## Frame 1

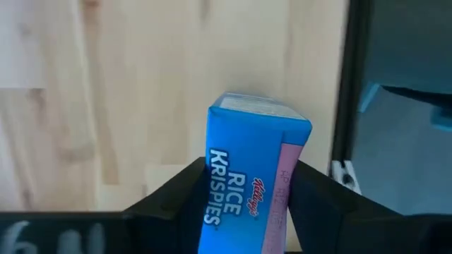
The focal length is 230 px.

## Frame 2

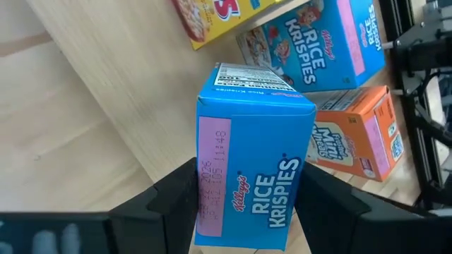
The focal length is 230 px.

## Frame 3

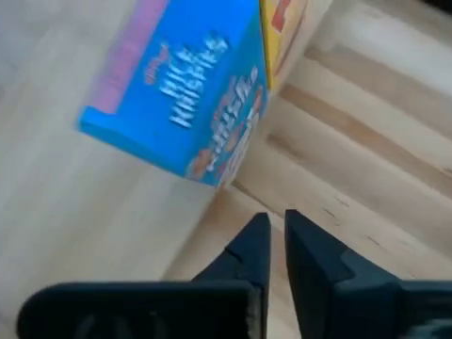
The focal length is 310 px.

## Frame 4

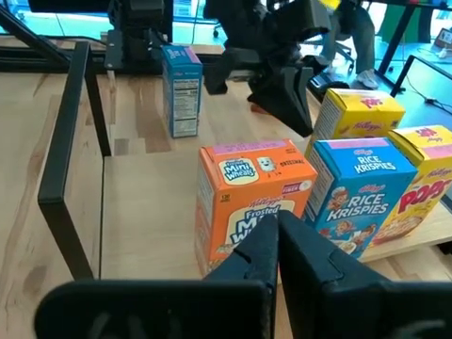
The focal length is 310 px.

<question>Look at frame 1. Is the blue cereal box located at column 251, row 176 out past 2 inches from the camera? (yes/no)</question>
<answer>Yes.</answer>
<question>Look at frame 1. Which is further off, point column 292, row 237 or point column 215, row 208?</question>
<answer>Point column 292, row 237.</answer>
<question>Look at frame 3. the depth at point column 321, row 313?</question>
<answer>2.5 inches.</answer>
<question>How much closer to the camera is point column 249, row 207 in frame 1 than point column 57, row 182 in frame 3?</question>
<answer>6.1 inches.</answer>
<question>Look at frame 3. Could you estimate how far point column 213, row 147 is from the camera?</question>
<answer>5.7 inches.</answer>
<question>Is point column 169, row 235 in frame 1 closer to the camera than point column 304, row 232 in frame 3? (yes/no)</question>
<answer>Yes.</answer>
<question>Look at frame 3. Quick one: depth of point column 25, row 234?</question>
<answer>9.9 inches.</answer>
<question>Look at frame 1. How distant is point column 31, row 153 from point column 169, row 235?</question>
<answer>9.7 inches.</answer>
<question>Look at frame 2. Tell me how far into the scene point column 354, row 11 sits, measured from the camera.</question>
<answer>6.2 inches.</answer>
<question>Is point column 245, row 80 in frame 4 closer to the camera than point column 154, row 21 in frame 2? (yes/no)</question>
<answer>No.</answer>
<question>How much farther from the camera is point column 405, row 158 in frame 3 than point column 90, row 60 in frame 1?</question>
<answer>1.6 inches.</answer>
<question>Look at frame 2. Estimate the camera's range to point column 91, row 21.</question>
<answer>7.3 inches.</answer>
